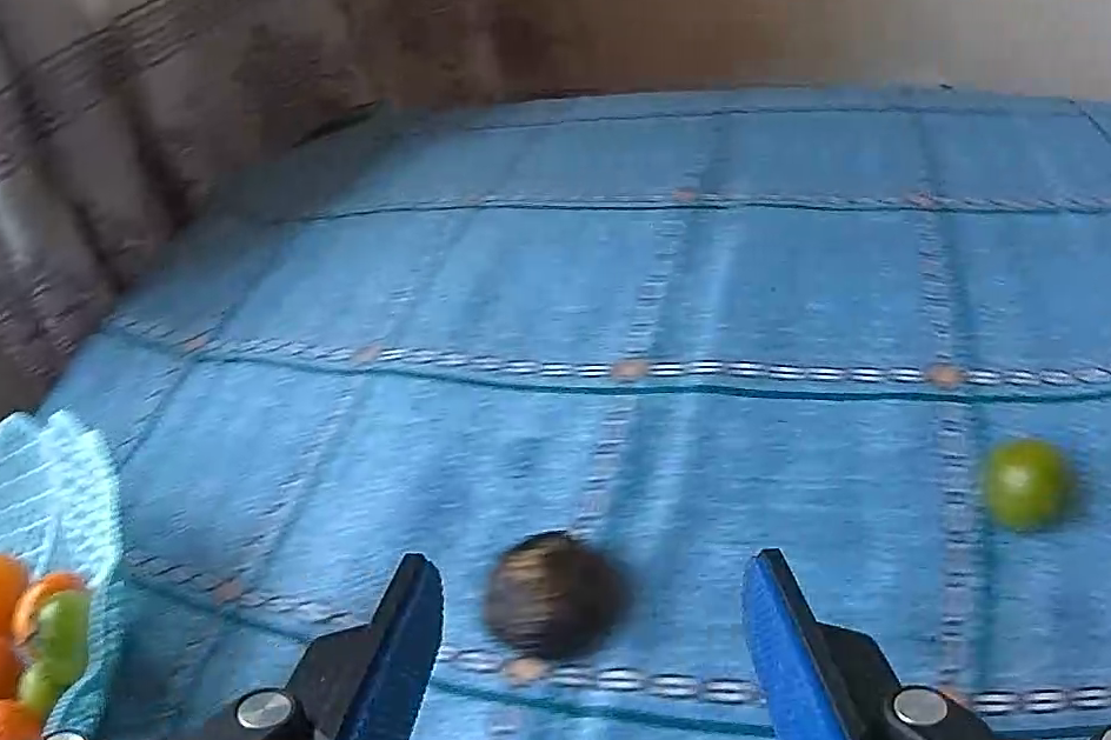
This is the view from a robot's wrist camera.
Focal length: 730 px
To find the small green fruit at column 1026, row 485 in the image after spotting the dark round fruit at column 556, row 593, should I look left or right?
Right.
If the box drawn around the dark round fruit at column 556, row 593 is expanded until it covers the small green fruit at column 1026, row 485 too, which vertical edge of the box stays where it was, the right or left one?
Left.
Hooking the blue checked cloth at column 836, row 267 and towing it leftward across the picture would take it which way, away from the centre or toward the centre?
Toward the centre.
